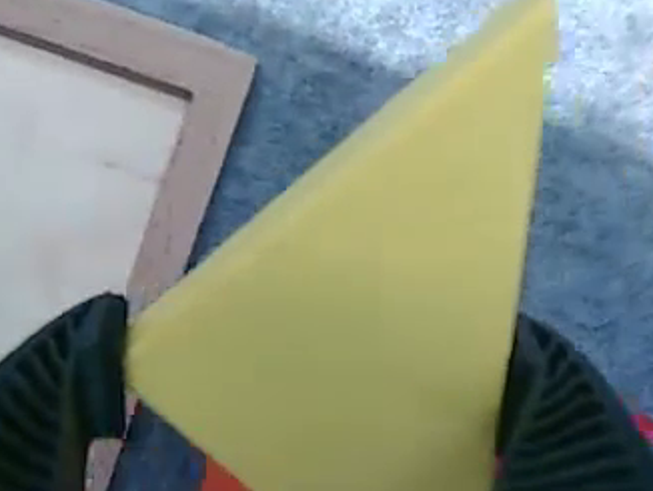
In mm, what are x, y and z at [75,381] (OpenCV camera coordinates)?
(-29, 16, 104)

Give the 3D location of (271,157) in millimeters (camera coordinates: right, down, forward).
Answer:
(-11, -17, 175)

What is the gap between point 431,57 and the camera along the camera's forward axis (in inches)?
6.68

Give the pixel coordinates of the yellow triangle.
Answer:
(403, 239)

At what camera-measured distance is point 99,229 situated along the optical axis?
0.171m

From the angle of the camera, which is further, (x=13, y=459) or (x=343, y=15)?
(x=343, y=15)

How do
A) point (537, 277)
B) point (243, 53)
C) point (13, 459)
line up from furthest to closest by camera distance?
point (537, 277), point (243, 53), point (13, 459)

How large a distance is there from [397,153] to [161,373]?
4.0cm

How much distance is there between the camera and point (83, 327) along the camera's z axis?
0.370ft

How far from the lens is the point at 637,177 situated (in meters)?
0.181

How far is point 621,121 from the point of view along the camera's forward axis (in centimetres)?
17.7

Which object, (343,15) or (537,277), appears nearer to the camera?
(343,15)

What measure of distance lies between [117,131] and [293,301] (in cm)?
7.2

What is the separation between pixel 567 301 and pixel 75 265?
0.325ft

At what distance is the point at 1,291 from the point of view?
0.176 meters

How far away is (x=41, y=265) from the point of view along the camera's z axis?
0.569ft

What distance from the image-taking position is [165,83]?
0.524ft

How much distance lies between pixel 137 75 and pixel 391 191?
0.073 meters
